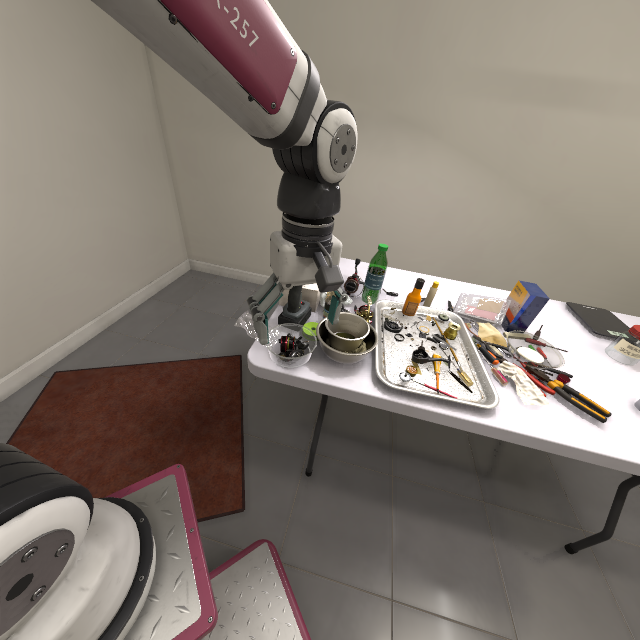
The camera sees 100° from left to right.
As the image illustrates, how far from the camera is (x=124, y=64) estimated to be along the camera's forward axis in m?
1.495

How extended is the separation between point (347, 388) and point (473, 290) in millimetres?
823

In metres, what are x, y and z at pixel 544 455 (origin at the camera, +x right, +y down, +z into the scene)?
(1.166, 0.704, 1.373)

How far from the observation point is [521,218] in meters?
1.668

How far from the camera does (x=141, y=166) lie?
5.717ft

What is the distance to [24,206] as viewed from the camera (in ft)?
3.959

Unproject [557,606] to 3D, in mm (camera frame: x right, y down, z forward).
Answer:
(829, 1001, 923)

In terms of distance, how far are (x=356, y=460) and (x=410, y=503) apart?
0.272m

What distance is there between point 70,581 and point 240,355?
147.1 cm

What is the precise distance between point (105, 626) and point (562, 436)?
0.842m

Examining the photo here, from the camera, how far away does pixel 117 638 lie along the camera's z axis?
0.279 m

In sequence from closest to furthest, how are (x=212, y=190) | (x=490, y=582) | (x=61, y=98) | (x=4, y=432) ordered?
(x=490, y=582), (x=4, y=432), (x=61, y=98), (x=212, y=190)

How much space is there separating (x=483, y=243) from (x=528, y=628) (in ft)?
6.058

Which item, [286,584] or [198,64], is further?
[286,584]

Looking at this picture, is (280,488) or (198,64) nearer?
(198,64)

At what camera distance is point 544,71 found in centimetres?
129.5

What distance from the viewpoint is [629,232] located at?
1589 millimetres

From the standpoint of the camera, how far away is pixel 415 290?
0.866 metres

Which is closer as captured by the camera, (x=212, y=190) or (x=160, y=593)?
(x=160, y=593)

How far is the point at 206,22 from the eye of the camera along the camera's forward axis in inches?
5.59

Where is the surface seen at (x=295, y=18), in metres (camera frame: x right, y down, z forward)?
(-0.128, -1.571, 1.378)

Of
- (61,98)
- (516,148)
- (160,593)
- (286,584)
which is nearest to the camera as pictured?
(160,593)

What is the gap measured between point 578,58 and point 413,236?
105.6 cm
